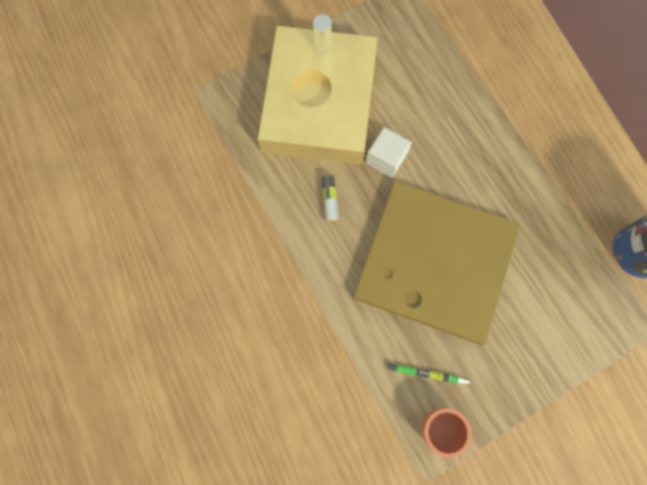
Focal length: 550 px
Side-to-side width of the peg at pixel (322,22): 1.8 cm
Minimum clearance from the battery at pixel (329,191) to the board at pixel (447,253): 4.1 cm
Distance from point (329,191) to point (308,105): 9.8 cm
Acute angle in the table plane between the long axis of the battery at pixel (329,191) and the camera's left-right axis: 84 deg
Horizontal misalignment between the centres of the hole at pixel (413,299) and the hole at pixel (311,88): 24.7 cm
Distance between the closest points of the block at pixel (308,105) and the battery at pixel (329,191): 2.0 cm
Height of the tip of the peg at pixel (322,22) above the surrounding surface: 4.5 cm
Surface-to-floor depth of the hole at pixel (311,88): 1.4 cm
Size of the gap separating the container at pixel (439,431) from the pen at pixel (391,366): 2.7 cm
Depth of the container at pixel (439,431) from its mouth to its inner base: 2.9 cm
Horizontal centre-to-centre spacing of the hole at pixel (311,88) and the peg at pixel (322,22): 5.0 cm
